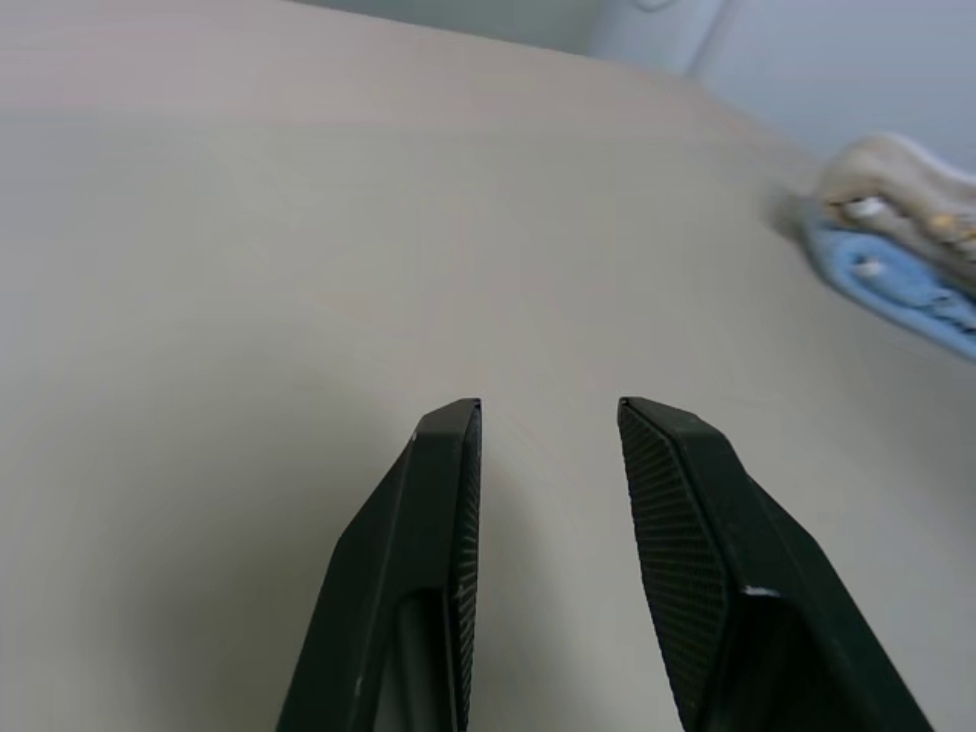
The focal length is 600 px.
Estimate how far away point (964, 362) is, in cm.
38.5
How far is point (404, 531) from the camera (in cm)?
6.7
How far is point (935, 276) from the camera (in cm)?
38.3
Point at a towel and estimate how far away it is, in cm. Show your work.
Position in the image: (865, 266)
Edges: (874, 312), (907, 252)
Size in pixels = sqrt((907 - 874)^2 + (312 - 252)^2) = 68 px
Actual size ≈ 4.4 cm
Depth = focal length * actual size / size in pixels = 600 * 4.4 / 68 = 38.8 cm
